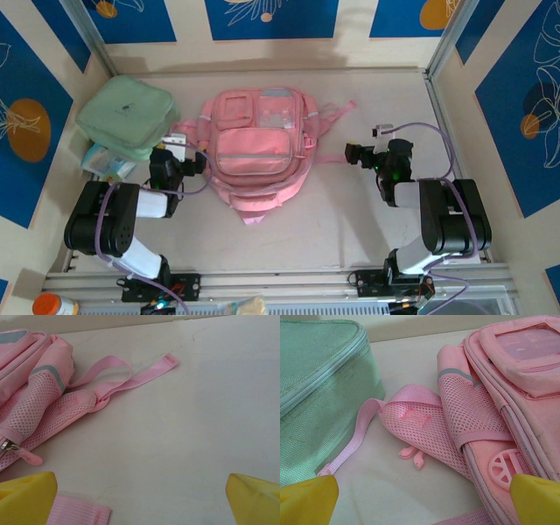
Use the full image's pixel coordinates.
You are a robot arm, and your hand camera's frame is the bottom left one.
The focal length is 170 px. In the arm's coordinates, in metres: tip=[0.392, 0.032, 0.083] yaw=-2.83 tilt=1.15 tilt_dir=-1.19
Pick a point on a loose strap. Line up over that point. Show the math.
Loose strap: pixel (145, 374)
Going straight down, the gripper lands at: (153, 508)
Gap right in the image ≈ -0.005 m
Gap up in the image ≈ 0.186 m
Image right, in the arm's axes = (cos(yaw), sin(yaw)) = (cos(-2.83), sin(-2.83)) = (-0.952, -0.307)
Image up, in the arm's axes = (-sin(yaw), cos(yaw)) = (0.307, -0.952)
Move = gap right × image right + gap up × image up = -0.005 × (-0.952, -0.307) + 0.186 × (0.307, -0.952) = (0.062, -0.176) m
Target = tip + move = (0.392, 0.032) + (0.062, -0.176) = (0.454, -0.144) m
Length of the move = √(0.062² + (-0.176)²) = 0.187 m
Lined up to begin with (within 0.02 m)? 0.187 ≥ 0.02, so no
